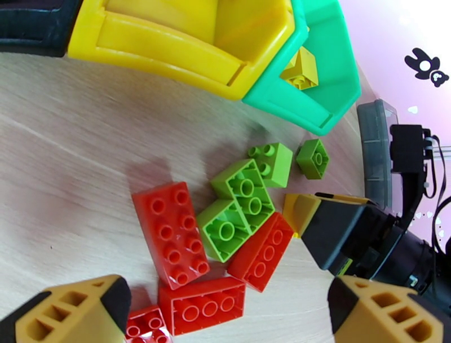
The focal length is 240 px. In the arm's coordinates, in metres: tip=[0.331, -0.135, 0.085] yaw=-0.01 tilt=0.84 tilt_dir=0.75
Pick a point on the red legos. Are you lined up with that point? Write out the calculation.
Red legos: at (172, 234)
Going straight down, the gripper lands at: (173, 261)
Offset right in the image ≈ 0.000 m
Offset up in the image ≈ 0.018 m
Image right, in the arm's axes = (cos(yaw), sin(yaw)) = (cos(-0.01), sin(-0.01)) = (1.000, -0.010)
Image up, in the arm's axes = (-sin(yaw), cos(yaw)) = (0.010, 1.000)
Move = offset right · image right + offset up · image up = 0.000 · (1.000, -0.010) + 0.018 · (0.010, 1.000) = (0.000, 0.018) m
Target = tip + move = (0.331, -0.135) + (0.000, 0.018) = (0.331, -0.117) m
Distance to move = √(0.000² + 0.018²) = 0.018 m
Lined up (within 0.02 m)? 0.018 < 0.02, so yes
